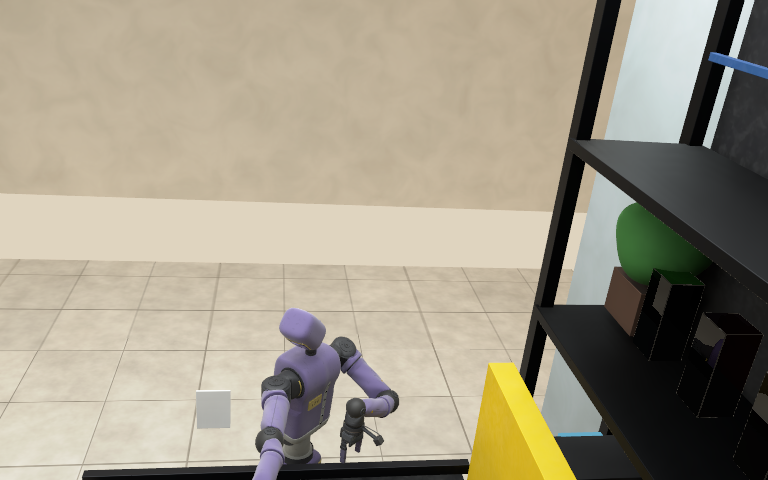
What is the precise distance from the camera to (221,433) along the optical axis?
3.660 metres

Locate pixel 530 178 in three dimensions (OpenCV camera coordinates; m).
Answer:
(1.513, -0.635, 7.033)

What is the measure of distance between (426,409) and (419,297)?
1.357 meters

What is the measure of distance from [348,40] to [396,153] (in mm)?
1181

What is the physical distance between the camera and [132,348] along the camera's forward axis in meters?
4.293

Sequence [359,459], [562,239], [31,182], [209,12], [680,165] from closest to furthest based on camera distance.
[680,165] → [562,239] → [359,459] → [209,12] → [31,182]

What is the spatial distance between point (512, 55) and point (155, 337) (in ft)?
13.599

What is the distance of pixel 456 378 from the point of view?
431.9cm

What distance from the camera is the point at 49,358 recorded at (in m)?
4.121

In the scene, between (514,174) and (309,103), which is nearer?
(309,103)

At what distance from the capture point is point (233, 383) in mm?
4063

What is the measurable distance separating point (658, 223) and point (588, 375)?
1.380 feet

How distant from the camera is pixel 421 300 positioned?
204.91 inches

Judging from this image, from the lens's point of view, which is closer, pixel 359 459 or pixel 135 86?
pixel 359 459

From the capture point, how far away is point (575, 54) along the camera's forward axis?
21.490 feet

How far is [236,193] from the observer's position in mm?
6655

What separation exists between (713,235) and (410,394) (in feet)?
10.098

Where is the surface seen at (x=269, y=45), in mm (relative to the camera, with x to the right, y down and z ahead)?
(-1029, -1747, 6118)

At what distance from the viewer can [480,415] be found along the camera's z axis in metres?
2.105

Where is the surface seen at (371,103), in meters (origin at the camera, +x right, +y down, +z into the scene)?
(-0.119, -1.297, 6.470)

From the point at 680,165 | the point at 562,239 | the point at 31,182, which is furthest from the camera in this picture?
the point at 31,182

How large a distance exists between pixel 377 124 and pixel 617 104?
4.122 metres

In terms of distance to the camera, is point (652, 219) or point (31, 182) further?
point (31, 182)
